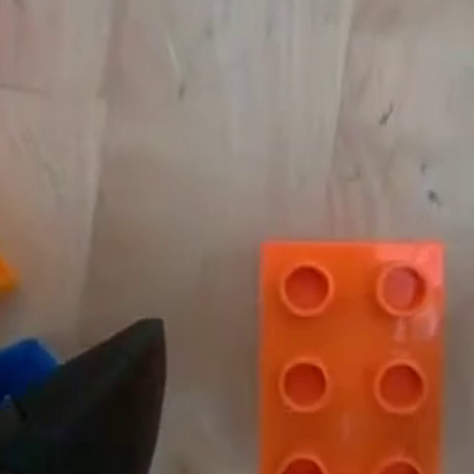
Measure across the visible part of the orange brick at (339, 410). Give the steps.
Actual size ≈ 2.9 cm
Edges: (259, 410), (442, 411)
Apparent size = √((442 − 259)² + (411 − 410)²) = 183 px
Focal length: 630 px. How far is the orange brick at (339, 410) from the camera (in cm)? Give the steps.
Depth = focal length × actual size ÷ apparent size = 630 × 2.9 ÷ 183 = 10.0 cm
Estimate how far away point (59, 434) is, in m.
0.065
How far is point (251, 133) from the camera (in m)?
0.127
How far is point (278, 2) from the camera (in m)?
0.127
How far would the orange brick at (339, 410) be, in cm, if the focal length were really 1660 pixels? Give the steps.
Depth = focal length × actual size ÷ apparent size = 1660 × 2.9 ÷ 183 = 26.3 cm
